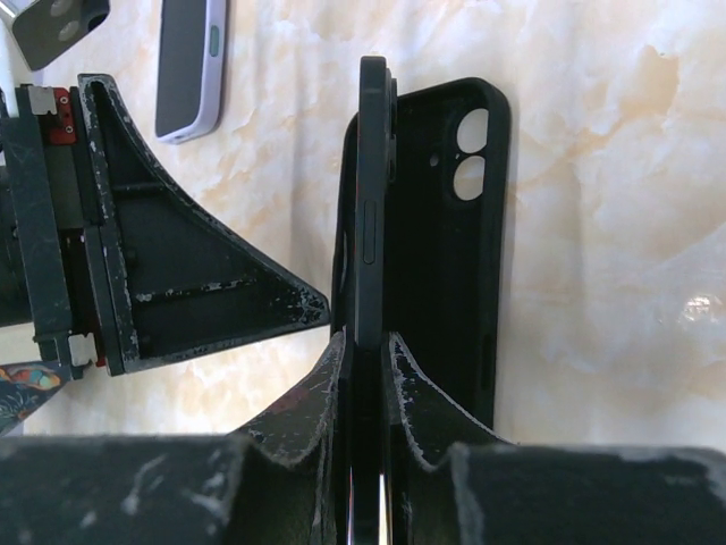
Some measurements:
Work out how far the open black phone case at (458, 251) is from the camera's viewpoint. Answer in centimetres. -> about 17.6 cm
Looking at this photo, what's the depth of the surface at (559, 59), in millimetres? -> about 159 mm
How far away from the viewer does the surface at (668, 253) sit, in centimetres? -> about 13.3 cm
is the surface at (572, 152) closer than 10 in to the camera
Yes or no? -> yes
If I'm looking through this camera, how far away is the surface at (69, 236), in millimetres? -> about 167 mm
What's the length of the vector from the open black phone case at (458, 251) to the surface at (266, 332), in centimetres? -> about 8.2 cm
